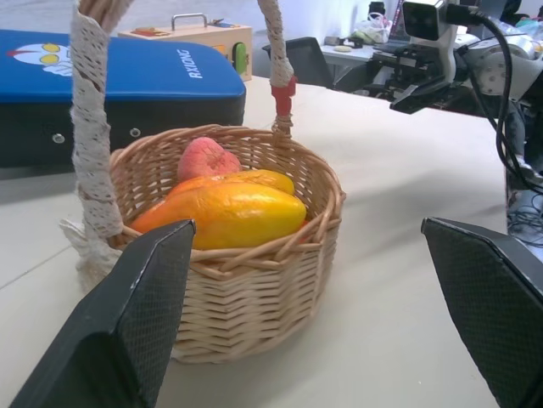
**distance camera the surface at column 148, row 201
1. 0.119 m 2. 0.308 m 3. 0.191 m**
2.

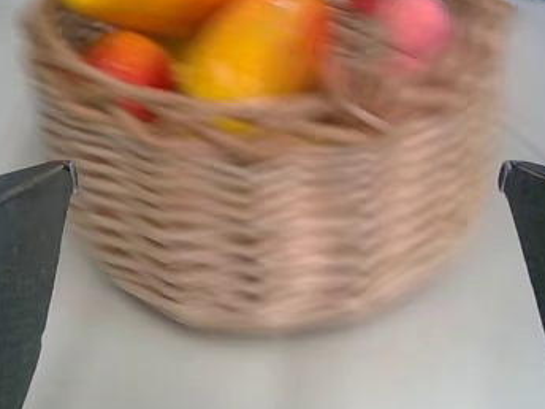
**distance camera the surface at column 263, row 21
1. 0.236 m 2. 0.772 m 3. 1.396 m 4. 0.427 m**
1.

